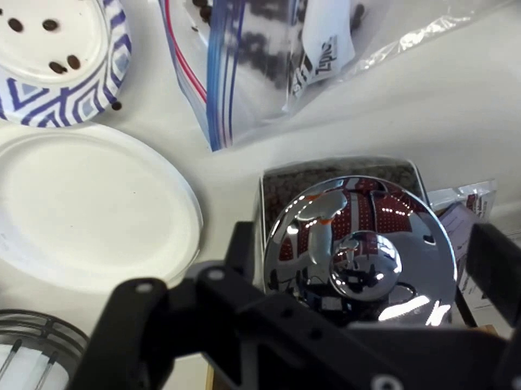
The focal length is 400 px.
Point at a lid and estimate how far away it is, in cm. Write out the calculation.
Pixel: (360, 252)
Edge pixels: (266, 248), (452, 251)
Size in the image = sqrt((452 - 266)**2 + (251 - 248)**2) = 186 px
True size ~ 12.5 cm
Distance from the camera = focal length * true size / size in the image = 400 * 12.5 / 186 = 26.9 cm
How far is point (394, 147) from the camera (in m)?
0.39
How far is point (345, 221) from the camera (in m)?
0.27
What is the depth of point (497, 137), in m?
0.39
